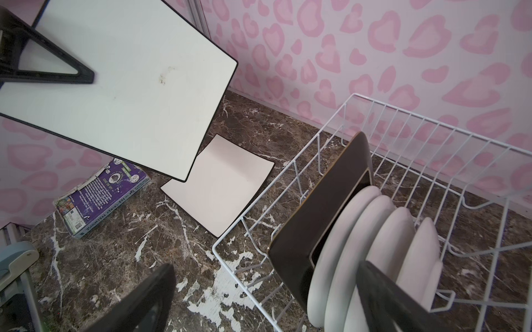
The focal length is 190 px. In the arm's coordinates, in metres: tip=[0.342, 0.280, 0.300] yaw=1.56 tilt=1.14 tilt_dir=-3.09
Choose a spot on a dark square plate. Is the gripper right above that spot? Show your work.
Dark square plate: pixel (325, 206)
Going straight down, the gripper lands at: (283, 307)
Offset right in the image ≈ 0.058 m
Offset up in the image ≈ 0.076 m
Image right, in the arm's axes = (cos(yaw), sin(yaw)) = (cos(1.56), sin(1.56)) = (0.011, 1.000)
Image up, in the arm's axes = (-sin(yaw), cos(yaw)) = (-1.000, 0.011)
Move = offset right × image right + offset up × image up = 0.058 × (0.011, 1.000) + 0.076 × (-1.000, 0.011) = (-0.075, 0.059) m
Target = tip + move = (0.342, 0.280) + (-0.075, 0.059) = (0.267, 0.339) m
Length of the move = √((-0.075)² + 0.059²) = 0.095 m
Lined up (within 0.02 m)? 0.095 ≥ 0.02, so no
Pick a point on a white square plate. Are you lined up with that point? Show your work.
White square plate: pixel (130, 86)
Going straight down, the gripper lands at: (283, 307)
Offset right in the image ≈ -0.192 m
Offset up in the image ≈ 0.229 m
Image right, in the arm's axes = (cos(yaw), sin(yaw)) = (cos(1.56), sin(1.56)) = (0.011, 1.000)
Image up, in the arm's axes = (-sin(yaw), cos(yaw)) = (-1.000, 0.011)
Move = offset right × image right + offset up × image up = -0.192 × (0.011, 1.000) + 0.229 × (-1.000, 0.011) = (-0.231, -0.189) m
Target = tip + move = (0.342, 0.280) + (-0.231, -0.189) = (0.111, 0.091) m
Length of the move = √((-0.231)² + (-0.189)²) = 0.298 m
Lined up (within 0.02 m)? 0.298 ≥ 0.02, so no
